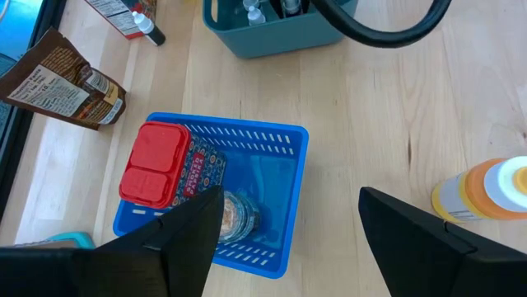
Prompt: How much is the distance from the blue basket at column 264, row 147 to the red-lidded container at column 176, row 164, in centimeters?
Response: The red-lidded container at column 176, row 164 lies at a distance from the blue basket at column 264, row 147 of about 8.5 cm.

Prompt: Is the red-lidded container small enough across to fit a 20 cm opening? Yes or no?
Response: Yes

